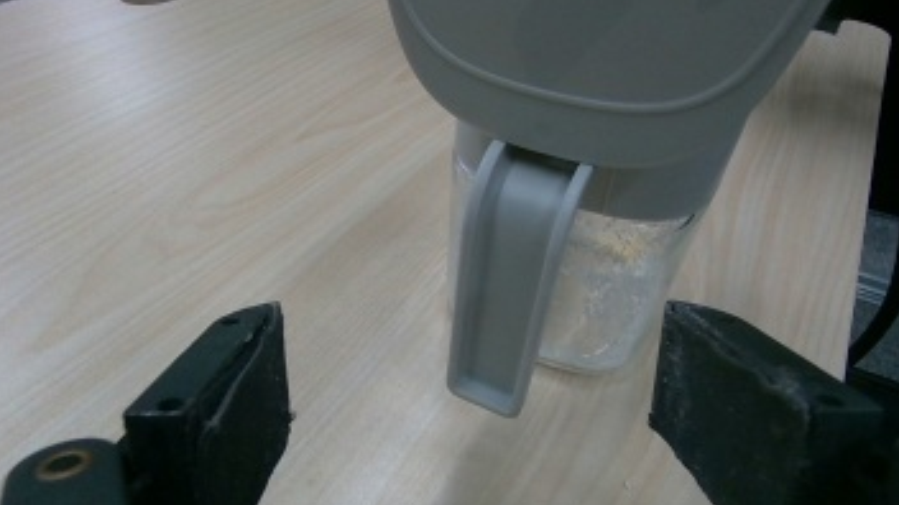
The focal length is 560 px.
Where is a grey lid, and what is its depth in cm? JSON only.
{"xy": [604, 77], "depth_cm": 10.1}
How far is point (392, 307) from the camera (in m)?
0.210
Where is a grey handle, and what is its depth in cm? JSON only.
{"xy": [524, 197], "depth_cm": 11.8}
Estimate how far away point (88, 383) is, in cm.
18.5
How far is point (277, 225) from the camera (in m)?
0.242
